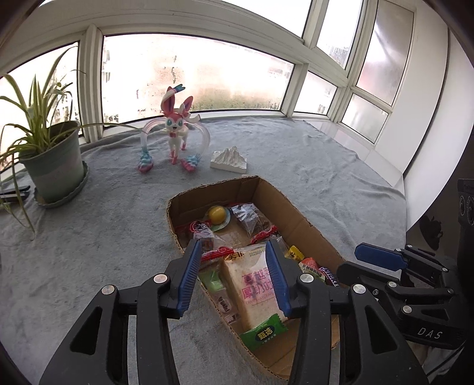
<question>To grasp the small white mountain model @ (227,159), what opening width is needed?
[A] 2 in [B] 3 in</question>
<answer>[A] 2 in</answer>
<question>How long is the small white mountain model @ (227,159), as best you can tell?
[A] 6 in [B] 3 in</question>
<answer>[B] 3 in</answer>
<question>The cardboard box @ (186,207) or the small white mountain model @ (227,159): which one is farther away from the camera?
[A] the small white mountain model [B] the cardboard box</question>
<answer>[A] the small white mountain model</answer>
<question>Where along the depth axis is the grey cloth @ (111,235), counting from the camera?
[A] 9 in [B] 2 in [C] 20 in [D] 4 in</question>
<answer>[A] 9 in</answer>
